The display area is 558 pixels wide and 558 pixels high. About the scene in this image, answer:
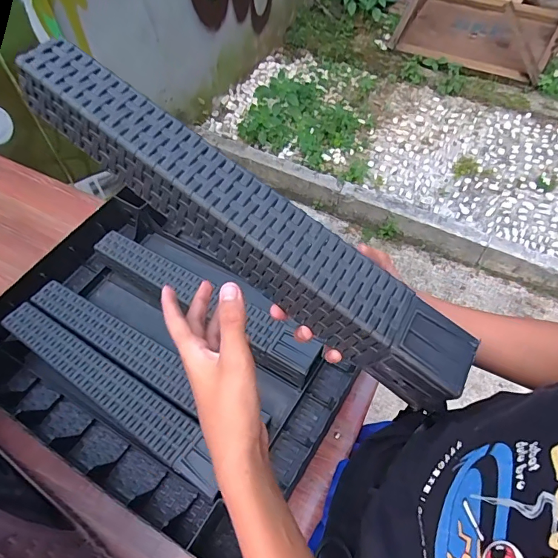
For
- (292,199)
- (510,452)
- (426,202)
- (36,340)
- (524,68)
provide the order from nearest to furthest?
1. (510,452)
2. (36,340)
3. (426,202)
4. (292,199)
5. (524,68)

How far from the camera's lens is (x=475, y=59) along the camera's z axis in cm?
226.1

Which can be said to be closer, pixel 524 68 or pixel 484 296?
pixel 484 296

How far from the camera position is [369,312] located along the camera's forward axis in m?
0.33

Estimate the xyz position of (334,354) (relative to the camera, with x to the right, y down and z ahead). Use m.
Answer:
(0.049, 0.067, 0.368)

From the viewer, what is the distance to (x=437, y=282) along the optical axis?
1666 mm

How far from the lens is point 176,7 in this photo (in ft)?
6.00

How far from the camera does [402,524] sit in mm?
285

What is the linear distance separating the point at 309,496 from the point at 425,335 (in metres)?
0.35

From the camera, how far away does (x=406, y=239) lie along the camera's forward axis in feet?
5.72

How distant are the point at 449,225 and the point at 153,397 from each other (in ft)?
4.57

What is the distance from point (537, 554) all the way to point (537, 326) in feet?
0.92

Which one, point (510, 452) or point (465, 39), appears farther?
point (465, 39)

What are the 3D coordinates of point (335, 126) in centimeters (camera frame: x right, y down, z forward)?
(27.2, -72.0, 201.0)

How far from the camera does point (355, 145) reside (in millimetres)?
2009

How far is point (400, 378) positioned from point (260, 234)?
0.17 m

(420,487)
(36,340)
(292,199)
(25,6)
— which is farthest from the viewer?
(292,199)

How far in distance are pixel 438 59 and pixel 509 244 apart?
1.31 meters

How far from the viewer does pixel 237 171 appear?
354mm

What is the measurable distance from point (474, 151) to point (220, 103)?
1.30 meters

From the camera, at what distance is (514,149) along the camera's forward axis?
1.95m

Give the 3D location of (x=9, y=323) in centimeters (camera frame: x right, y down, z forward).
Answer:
(-41.9, 7.0, 66.2)

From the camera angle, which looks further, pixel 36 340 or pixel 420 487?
pixel 36 340
